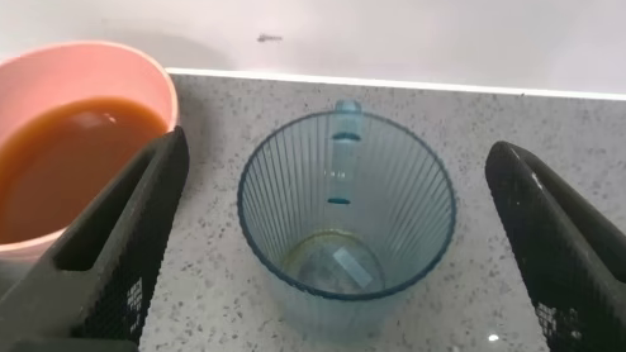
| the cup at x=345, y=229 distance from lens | 25.7 centimeters |
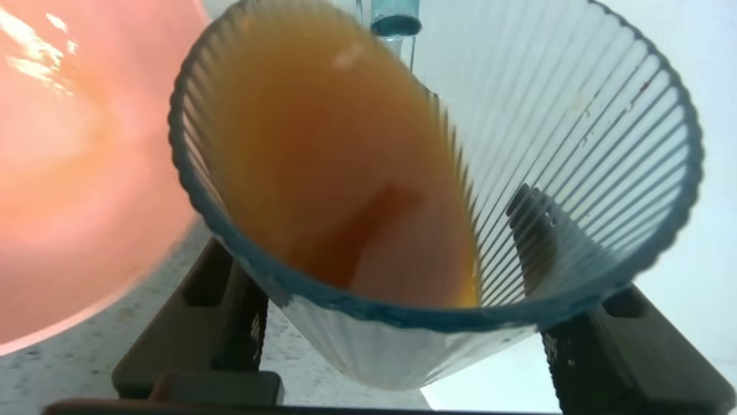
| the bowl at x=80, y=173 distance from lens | 14.3 centimeters |
